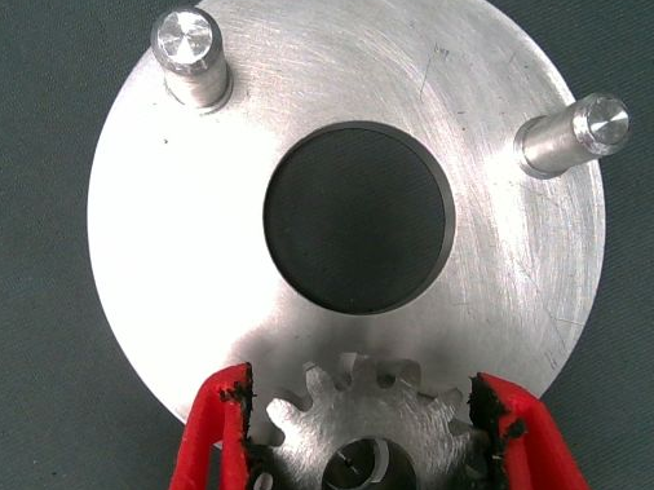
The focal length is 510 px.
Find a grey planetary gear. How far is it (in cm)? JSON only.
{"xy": [372, 482], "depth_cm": 8.7}
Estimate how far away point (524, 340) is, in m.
0.13
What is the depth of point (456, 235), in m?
0.13
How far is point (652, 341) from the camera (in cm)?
14.6
